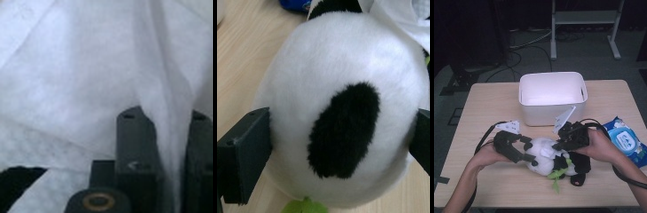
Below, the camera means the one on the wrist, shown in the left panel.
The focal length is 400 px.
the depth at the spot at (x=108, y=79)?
Approximately 10.6 centimeters
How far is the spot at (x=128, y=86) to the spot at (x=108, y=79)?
Approximately 0.6 centimeters
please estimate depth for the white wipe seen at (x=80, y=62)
Approximately 10.6 centimeters
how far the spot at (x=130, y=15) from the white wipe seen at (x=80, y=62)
Approximately 1.8 centimeters
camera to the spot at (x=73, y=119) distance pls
Approximately 10.9 centimeters
